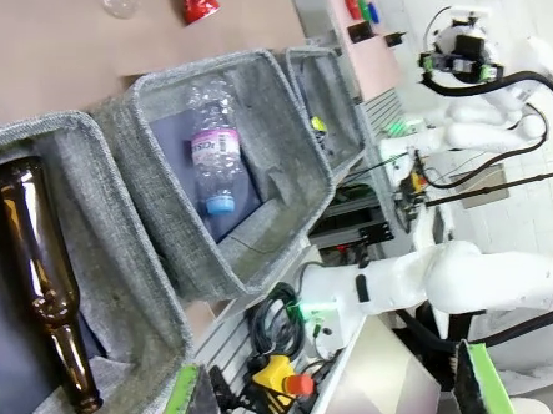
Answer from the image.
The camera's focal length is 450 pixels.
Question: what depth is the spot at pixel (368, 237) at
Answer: Approx. 205.0 cm.

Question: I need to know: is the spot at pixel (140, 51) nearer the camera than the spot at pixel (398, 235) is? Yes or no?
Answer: Yes.

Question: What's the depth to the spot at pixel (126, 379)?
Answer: Approx. 35.9 cm.

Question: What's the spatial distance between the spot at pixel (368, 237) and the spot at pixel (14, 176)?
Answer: Approx. 188.7 cm.

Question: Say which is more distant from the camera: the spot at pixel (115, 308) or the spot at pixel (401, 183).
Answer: The spot at pixel (401, 183).

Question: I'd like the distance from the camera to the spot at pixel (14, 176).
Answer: Approx. 26.9 cm.

